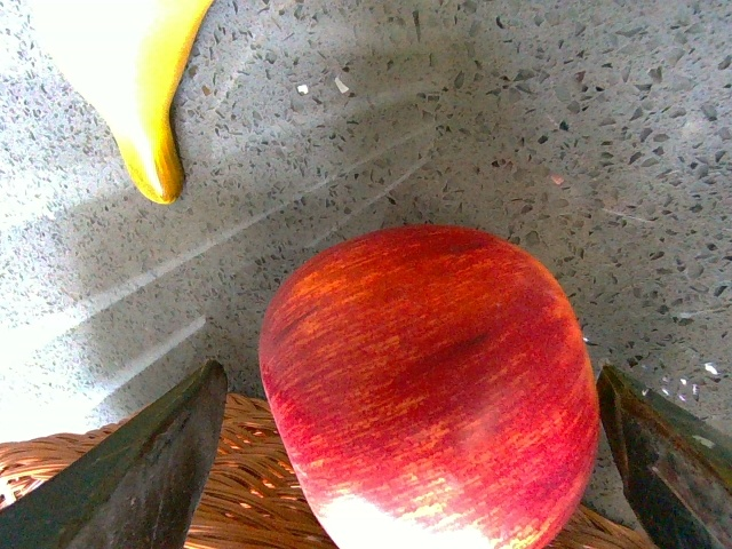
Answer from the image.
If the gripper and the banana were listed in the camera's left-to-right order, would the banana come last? No.
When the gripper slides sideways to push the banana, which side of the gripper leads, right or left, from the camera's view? Left.
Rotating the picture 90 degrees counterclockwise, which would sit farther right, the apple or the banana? The apple.
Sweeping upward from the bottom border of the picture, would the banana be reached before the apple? No.
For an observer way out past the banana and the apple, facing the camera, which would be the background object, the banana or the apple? The apple.
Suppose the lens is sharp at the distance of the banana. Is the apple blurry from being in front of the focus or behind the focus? In front of the focus.
